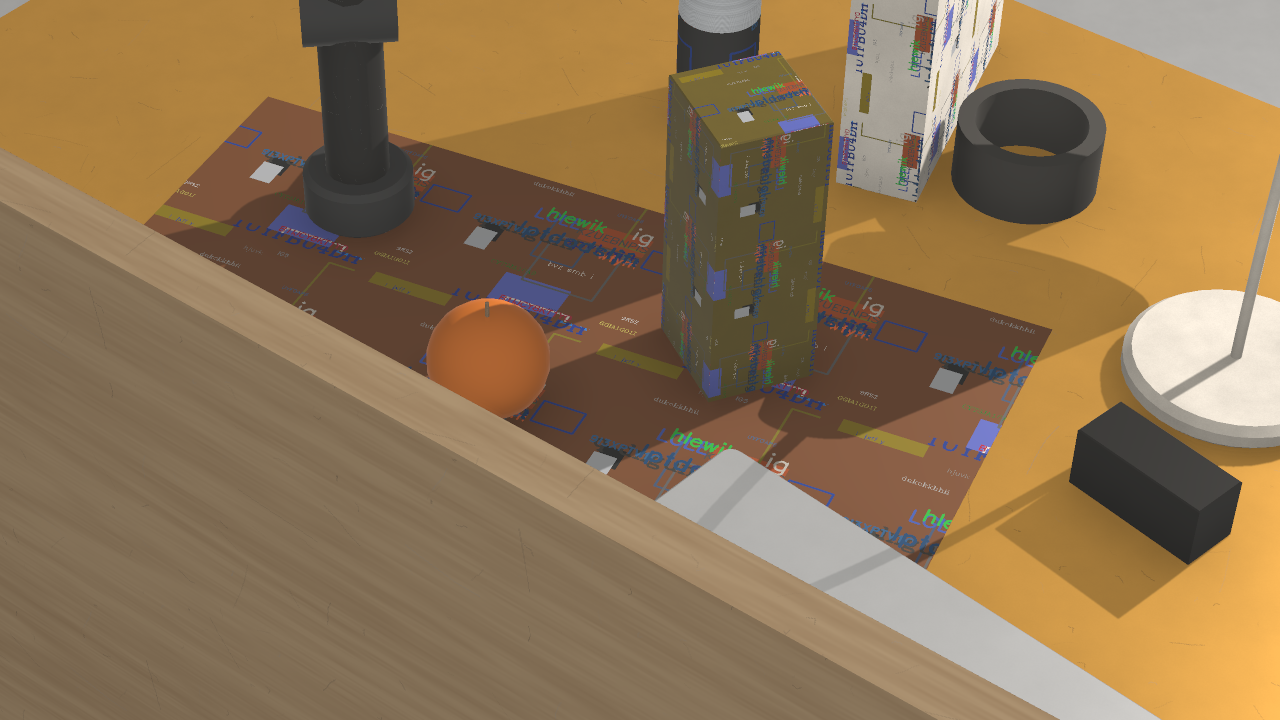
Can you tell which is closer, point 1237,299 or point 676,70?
point 1237,299

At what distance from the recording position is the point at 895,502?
1.560 m

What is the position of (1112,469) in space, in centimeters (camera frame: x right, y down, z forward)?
(27.4, 6.3, 154.0)

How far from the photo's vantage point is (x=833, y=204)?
5.818 ft

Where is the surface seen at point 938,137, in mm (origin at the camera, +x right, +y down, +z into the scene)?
(201, -150, 1790)

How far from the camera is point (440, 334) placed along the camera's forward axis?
1.577m

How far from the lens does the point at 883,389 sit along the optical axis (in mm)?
1635

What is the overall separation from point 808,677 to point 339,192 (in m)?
1.033

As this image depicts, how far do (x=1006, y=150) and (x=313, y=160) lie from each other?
454 millimetres

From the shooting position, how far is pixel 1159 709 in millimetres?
1444

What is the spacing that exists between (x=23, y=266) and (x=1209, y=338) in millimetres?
953

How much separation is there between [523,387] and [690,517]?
130 mm

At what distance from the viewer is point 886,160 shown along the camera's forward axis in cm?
176.3

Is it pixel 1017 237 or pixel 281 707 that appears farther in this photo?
pixel 1017 237

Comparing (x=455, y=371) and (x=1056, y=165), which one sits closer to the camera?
(x=455, y=371)

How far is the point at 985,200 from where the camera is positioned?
5.780 feet

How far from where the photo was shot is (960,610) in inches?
58.26
